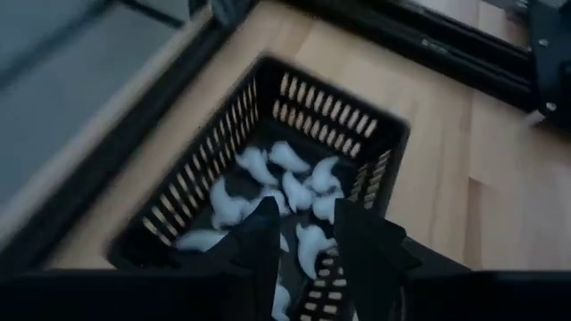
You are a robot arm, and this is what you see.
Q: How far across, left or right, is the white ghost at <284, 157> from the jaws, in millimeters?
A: 13mm left.
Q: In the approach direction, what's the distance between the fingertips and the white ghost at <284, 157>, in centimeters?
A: 10.7cm.
